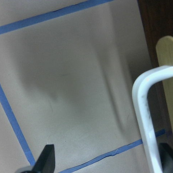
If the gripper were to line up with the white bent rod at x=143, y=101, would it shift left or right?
right
